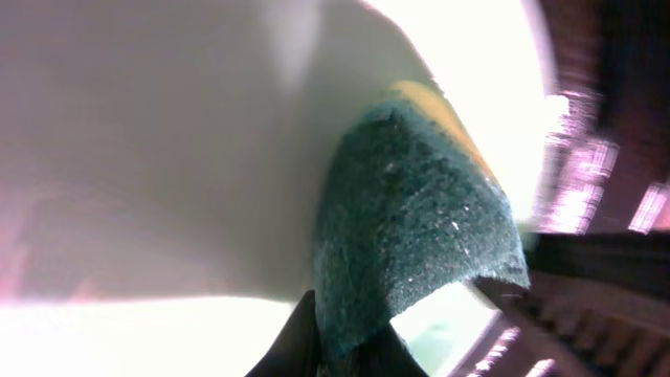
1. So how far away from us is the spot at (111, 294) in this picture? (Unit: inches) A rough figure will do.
3
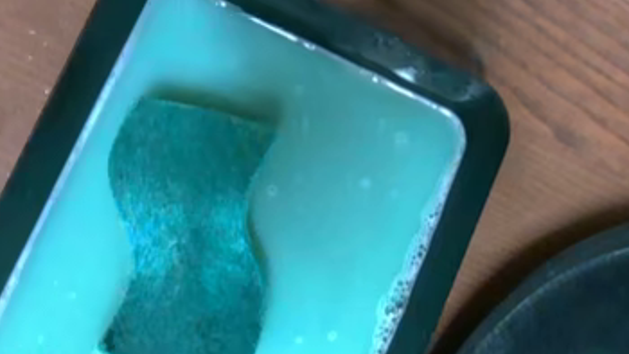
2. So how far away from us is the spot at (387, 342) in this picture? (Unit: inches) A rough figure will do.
11
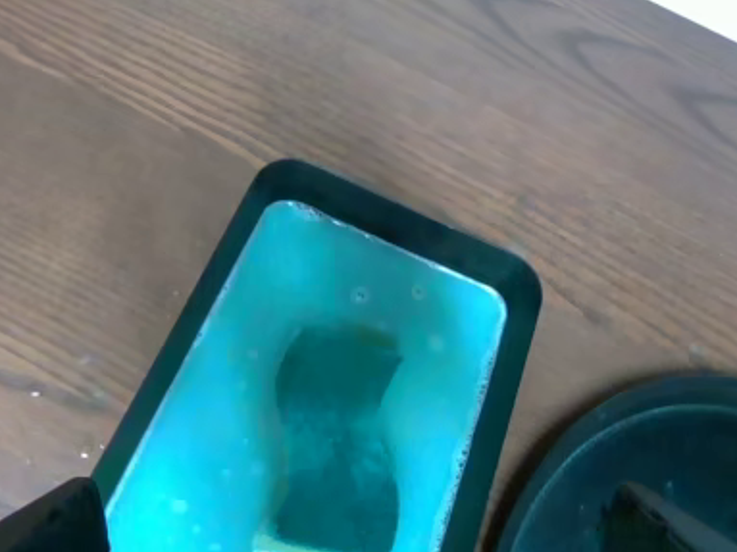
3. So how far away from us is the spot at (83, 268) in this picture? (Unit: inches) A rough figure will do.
14
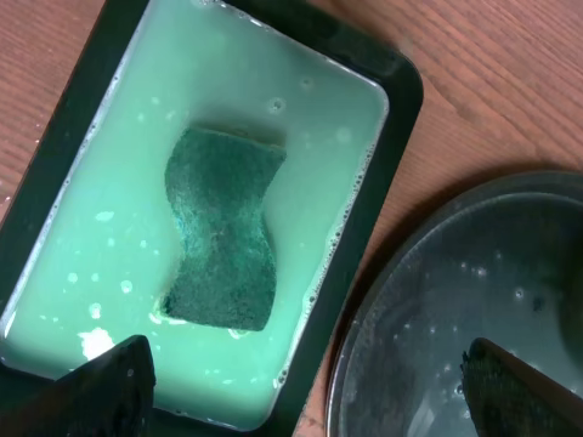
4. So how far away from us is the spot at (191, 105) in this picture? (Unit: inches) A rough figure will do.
10
